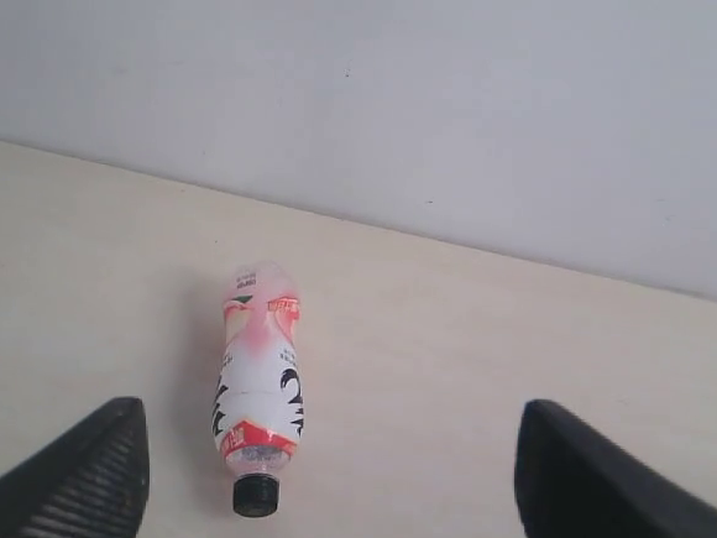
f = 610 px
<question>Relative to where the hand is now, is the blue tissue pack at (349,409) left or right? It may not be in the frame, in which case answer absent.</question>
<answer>absent</answer>
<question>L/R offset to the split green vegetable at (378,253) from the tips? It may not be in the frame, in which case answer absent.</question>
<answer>absent</answer>
